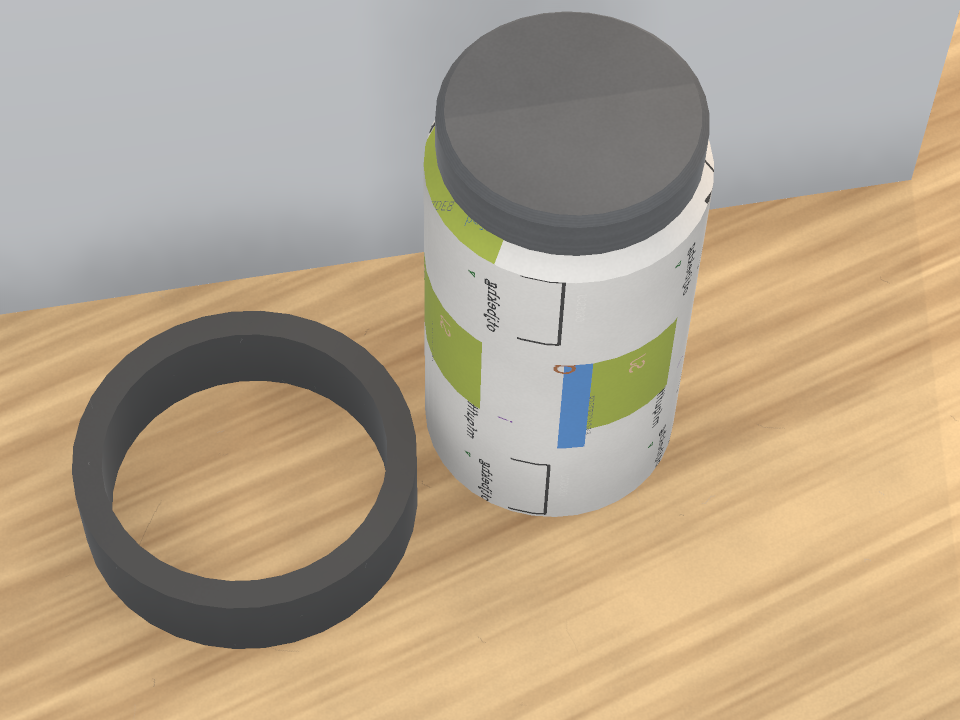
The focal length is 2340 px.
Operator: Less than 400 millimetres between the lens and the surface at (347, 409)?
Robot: no
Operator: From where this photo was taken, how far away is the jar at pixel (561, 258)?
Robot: The camera sees the jar at pixel (561, 258) at a depth of 539 millimetres.
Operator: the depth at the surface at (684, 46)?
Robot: Looking through the camera, the surface at (684, 46) is about 631 millimetres away.
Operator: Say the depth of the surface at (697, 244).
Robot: As far as I can tell, the surface at (697, 244) is 560 millimetres from the camera.
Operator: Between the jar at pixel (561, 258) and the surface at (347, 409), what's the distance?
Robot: A straight line from the jar at pixel (561, 258) to the surface at (347, 409) would be 136 millimetres long.
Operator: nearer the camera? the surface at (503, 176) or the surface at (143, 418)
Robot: Between the surface at (503, 176) and the surface at (143, 418), the one closer to the camera is the surface at (503, 176).
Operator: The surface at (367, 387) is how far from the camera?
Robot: The z-distance from the camera to the surface at (367, 387) is 634 millimetres.
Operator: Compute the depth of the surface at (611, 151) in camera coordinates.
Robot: Measured from the camera, the surface at (611, 151) is 535 millimetres away.
